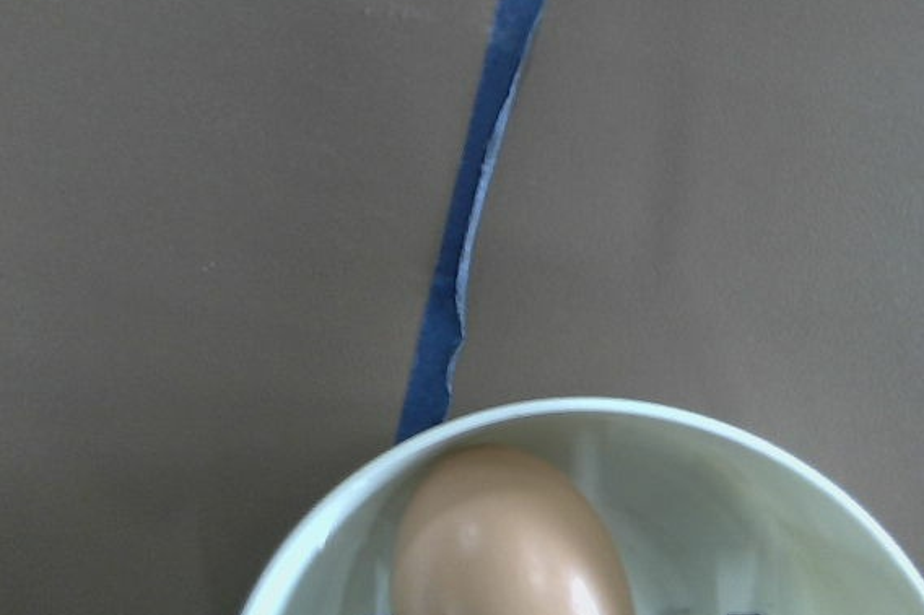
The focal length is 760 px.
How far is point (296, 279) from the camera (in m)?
0.171
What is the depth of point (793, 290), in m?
0.164
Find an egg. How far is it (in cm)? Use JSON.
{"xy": [501, 545], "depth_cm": 13.2}
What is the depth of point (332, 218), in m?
0.171
